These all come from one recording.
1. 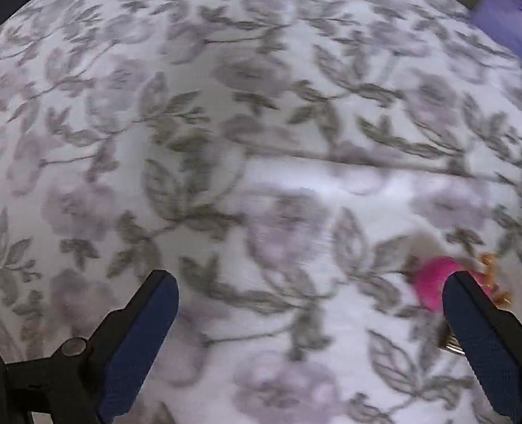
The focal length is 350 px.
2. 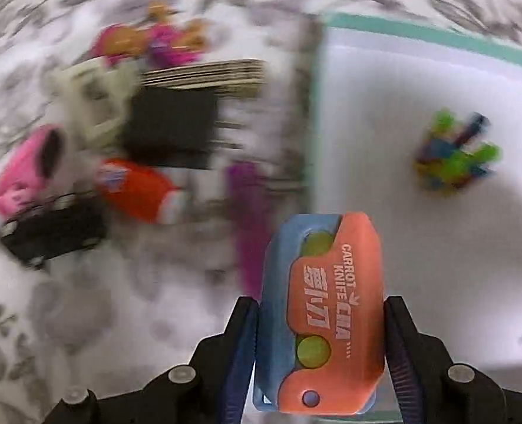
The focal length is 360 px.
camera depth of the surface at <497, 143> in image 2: 20.0 centimetres.
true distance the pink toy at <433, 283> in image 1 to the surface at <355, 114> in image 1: 15.8 centimetres.
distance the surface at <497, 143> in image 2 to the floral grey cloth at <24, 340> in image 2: 33.2 centimetres.
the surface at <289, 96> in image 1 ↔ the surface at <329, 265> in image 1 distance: 14.8 centimetres.
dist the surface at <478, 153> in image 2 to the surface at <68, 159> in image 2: 24.8 centimetres.
